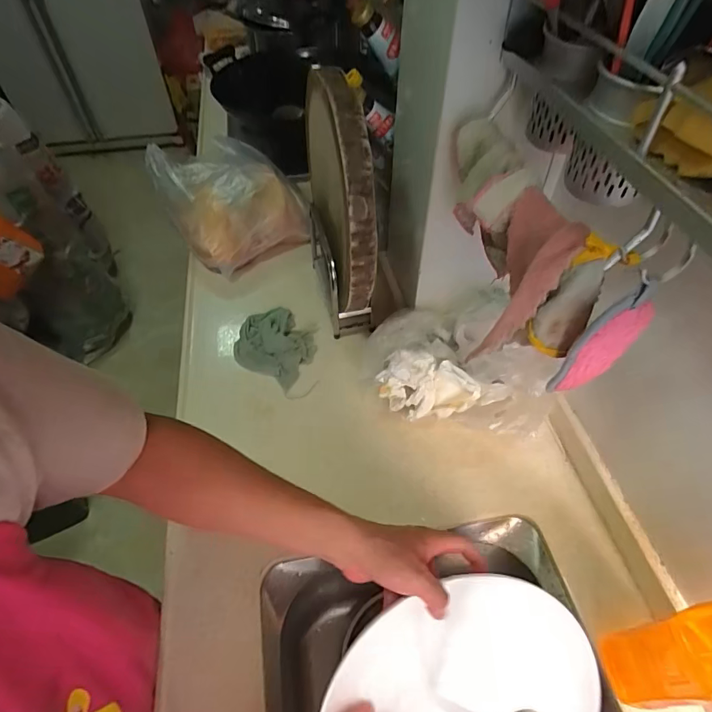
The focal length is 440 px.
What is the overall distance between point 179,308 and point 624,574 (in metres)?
2.048

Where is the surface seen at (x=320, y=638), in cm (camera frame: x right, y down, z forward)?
(-5.6, 45.0, 70.4)

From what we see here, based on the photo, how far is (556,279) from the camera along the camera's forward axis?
38.4 cm

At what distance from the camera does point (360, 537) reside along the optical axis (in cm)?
41.2

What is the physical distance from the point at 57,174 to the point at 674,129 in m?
2.051

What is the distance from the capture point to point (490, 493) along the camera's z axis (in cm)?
64.4

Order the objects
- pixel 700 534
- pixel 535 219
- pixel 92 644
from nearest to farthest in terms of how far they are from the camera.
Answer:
pixel 92 644 → pixel 535 219 → pixel 700 534

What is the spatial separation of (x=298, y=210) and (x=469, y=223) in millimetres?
563

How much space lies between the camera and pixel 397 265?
1.163 metres

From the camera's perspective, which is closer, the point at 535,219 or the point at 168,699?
the point at 535,219

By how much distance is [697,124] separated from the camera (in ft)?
0.893

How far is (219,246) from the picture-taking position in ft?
2.996

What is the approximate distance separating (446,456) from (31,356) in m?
0.561

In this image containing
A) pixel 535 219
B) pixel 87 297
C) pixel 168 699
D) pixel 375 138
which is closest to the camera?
pixel 535 219

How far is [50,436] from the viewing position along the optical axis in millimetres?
307

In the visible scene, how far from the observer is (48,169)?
1690 millimetres

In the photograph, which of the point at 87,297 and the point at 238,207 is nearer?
the point at 238,207

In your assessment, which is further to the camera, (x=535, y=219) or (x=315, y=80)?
(x=315, y=80)

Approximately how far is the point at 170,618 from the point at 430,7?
875mm

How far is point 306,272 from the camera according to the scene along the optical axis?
1.004 metres

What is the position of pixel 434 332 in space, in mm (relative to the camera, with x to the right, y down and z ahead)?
(131, -39, 738)

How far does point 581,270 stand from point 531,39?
0.254 m

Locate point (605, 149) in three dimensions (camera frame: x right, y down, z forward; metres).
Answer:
(0.208, -0.172, 0.369)
